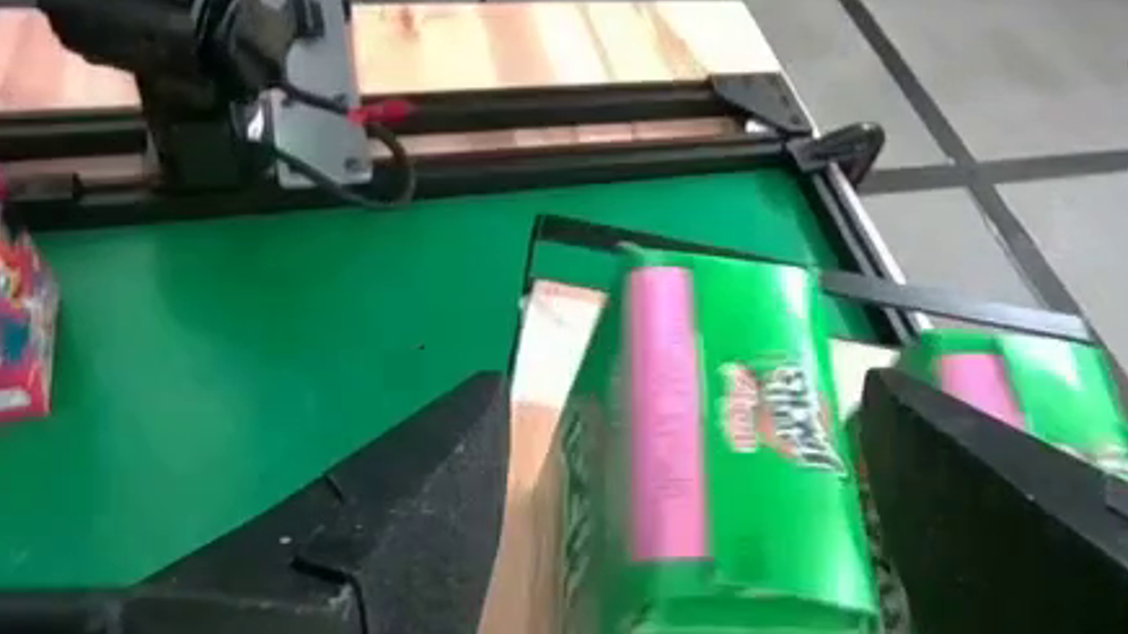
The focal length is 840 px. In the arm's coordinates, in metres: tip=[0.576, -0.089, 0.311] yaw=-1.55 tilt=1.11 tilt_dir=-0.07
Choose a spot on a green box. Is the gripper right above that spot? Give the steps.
Green box: pixel (707, 487)
Spot straight below the gripper: (661, 509)
Gap right in the picture ≈ 0.007 m
Gap up in the picture ≈ 0.004 m
Picture right, in the arm's axes = (cos(yaw), sin(yaw)) = (cos(-1.55), sin(-1.55)) = (0.021, -1.000)
Picture up, in the arm's axes = (-sin(yaw), cos(yaw)) = (1.000, 0.021)
Move = gap right * picture right + gap up * picture up = 0.007 * (0.021, -1.000) + 0.004 * (1.000, 0.021) = (0.004, -0.007) m
New position = tip + move = (0.576, -0.089) + (0.004, -0.007) = (0.580, -0.096) m
Length of the move = sqrt(0.004^2 + (-0.007)^2) = 0.008 m
Lined up (within 0.02 m)? 0.008 < 0.02, so yes
